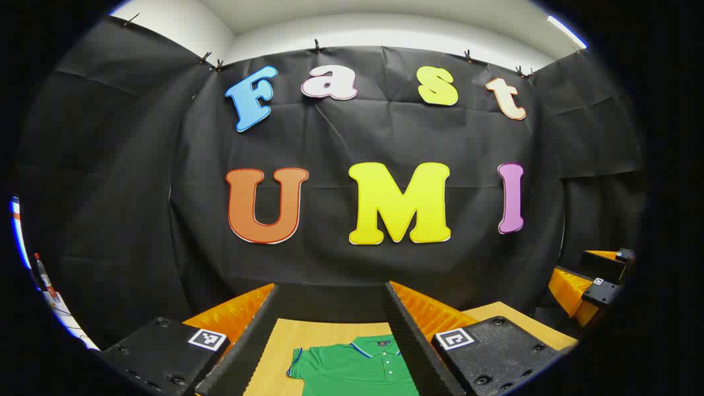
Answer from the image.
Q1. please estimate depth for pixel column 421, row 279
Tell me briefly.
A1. The z-distance from the camera to pixel column 421, row 279 is 0.653 m.

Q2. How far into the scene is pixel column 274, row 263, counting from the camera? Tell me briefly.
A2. Pixel column 274, row 263 lies at roughly 0.643 m from the camera.

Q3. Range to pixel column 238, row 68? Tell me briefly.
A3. Pixel column 238, row 68 has a depth from the camera of 0.775 m.

